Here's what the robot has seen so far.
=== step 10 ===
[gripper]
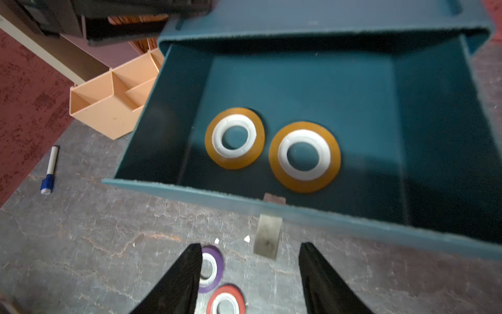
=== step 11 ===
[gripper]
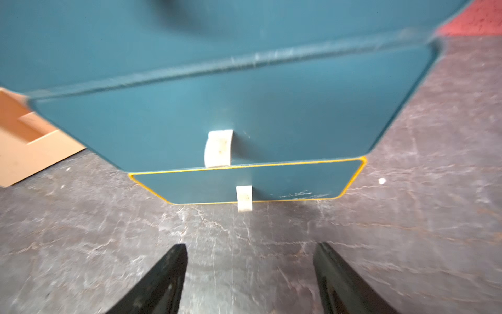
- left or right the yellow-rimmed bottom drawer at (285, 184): Right.
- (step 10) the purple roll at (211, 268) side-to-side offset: 5.7 centimetres left.
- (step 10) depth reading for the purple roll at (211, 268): 26.4 centimetres.
